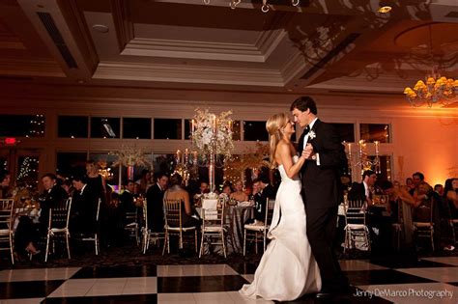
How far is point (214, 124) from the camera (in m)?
8.363
